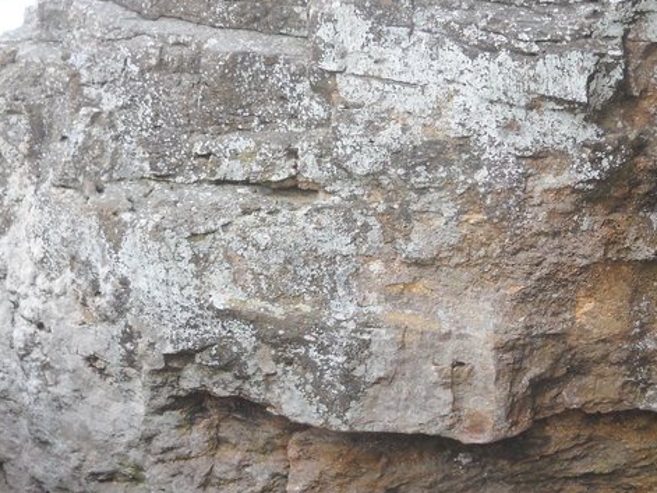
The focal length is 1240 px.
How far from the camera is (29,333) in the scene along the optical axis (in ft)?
20.7

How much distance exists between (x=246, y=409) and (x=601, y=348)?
1687mm

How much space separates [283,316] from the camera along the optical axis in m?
5.53

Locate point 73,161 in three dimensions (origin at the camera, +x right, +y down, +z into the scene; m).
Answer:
(-1.21, -0.40, 6.04)

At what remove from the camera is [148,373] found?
5806 millimetres

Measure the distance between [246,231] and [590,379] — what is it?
1674 mm

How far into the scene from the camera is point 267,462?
5.88 metres

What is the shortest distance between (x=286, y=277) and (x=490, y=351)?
965 mm

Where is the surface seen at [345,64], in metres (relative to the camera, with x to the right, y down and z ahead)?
(0.07, -0.79, 5.42)

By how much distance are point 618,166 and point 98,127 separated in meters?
2.45

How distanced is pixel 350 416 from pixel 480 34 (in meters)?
1.76

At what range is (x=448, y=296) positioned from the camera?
17.7 feet

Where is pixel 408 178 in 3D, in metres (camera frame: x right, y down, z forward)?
(0.34, -0.29, 5.35)

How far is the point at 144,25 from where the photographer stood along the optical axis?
591cm

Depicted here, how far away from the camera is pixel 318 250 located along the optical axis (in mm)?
5501

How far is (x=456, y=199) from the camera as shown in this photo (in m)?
5.30

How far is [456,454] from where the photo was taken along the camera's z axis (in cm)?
576

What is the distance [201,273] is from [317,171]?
700mm
